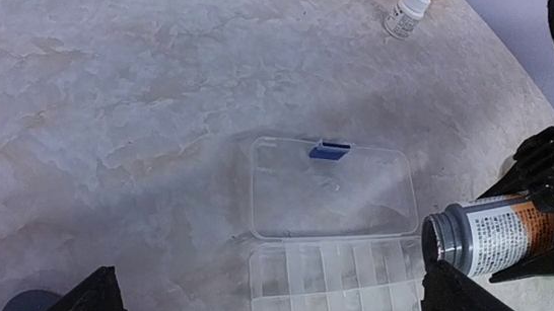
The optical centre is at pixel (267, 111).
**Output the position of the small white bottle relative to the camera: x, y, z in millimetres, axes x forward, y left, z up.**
(377, -159, 110)

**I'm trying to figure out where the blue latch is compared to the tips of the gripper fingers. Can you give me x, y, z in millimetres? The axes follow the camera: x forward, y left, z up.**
(164, -45, 20)

